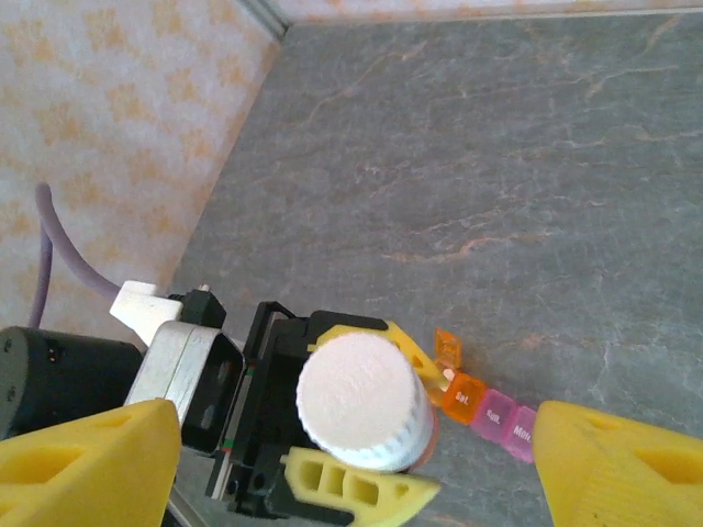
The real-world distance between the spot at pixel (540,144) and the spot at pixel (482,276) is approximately 148 mm.
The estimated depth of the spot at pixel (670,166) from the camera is 371 mm.
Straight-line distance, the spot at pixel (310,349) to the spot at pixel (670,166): 364 mm.
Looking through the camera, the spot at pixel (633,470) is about 63 mm away.
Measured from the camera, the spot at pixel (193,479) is 553 mm away.
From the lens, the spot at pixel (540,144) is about 437 mm away.
